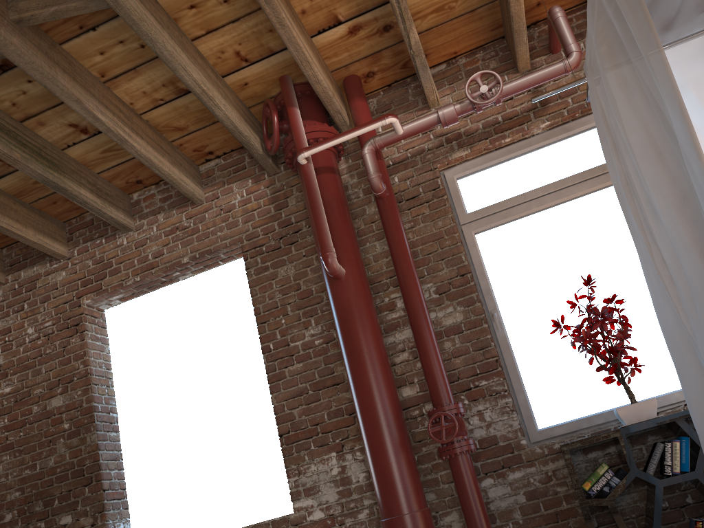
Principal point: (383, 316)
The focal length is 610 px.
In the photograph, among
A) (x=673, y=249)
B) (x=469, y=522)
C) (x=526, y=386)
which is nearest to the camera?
(x=673, y=249)

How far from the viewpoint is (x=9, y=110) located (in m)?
3.49

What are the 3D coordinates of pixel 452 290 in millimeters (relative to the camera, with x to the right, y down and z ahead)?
(416, -155, 3621)

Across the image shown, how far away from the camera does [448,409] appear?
3.18 m

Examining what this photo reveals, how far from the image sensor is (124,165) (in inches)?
163

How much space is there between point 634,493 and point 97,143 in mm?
3806

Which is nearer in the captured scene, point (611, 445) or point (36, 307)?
point (611, 445)

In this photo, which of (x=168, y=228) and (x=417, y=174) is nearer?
(x=417, y=174)

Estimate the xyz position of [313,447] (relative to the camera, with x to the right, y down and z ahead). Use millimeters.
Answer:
(-407, 790, 3643)

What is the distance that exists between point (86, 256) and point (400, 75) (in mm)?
2603

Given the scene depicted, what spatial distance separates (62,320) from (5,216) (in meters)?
0.81

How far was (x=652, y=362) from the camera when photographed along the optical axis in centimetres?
330

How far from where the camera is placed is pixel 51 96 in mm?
3469

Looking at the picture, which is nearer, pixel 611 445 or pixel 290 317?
pixel 611 445

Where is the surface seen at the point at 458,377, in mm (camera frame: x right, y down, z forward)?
(439, 349, 3488)

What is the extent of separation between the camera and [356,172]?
399 cm

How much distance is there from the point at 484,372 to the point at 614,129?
175cm

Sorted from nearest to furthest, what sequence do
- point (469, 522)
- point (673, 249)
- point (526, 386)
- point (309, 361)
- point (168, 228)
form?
point (673, 249)
point (469, 522)
point (526, 386)
point (309, 361)
point (168, 228)

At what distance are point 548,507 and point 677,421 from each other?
2.63 ft

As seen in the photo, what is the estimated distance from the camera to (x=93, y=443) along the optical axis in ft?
13.4

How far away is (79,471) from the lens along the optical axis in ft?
13.3

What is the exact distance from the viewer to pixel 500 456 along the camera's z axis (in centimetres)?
333

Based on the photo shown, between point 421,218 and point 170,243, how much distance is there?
1811mm
